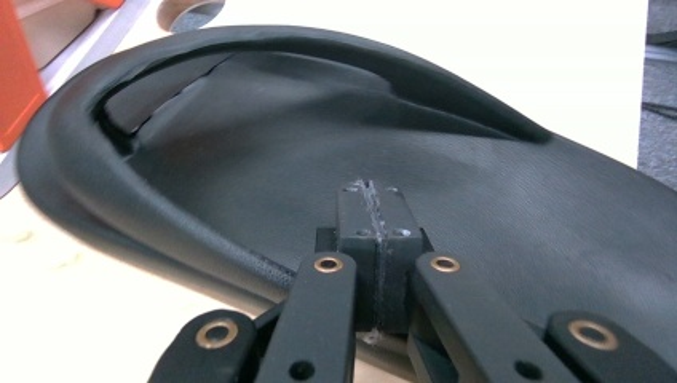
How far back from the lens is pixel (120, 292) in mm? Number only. 150
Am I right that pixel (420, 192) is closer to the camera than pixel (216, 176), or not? yes
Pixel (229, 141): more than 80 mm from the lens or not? yes
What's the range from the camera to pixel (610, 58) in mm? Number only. 160
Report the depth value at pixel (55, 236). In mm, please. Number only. 167
